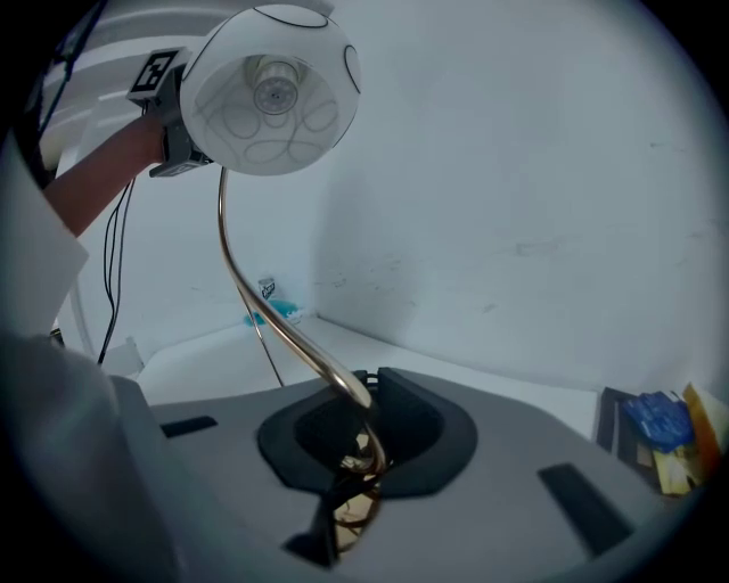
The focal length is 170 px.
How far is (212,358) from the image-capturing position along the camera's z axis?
0.333 meters

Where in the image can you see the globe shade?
[271,97]

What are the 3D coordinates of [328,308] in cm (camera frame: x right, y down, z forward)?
(-11.9, 5.9, 51.4)

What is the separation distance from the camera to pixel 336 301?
47.2cm

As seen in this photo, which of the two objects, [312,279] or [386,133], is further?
[312,279]

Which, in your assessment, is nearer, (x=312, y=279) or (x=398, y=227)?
(x=398, y=227)

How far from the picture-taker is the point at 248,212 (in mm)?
572

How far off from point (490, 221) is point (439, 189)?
8.7 cm

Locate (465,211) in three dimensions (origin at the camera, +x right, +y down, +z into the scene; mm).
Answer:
(135, -107, 207)

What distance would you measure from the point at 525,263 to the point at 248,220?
81.9cm

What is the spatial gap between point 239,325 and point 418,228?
68.9 centimetres

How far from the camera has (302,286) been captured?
23.90 inches

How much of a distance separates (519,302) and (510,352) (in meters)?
0.075

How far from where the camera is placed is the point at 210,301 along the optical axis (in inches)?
19.58

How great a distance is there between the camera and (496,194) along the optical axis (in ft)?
0.566

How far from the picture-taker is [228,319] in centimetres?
54.5

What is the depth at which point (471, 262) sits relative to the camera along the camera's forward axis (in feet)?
0.716

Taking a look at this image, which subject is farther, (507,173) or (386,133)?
(386,133)
